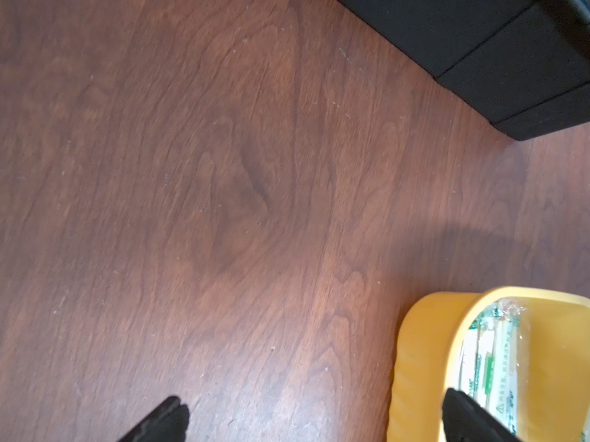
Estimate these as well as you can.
How far away from the fingertips is the black toolbox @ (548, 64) in m?
Answer: around 0.229 m
Before grasping the shallow yellow plastic tray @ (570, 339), does the gripper need to go left?
Answer: no
Please estimate how far the shallow yellow plastic tray lies ahead of the gripper tips along its pointing axis. Report lengths in m.
Answer: around 0.098 m
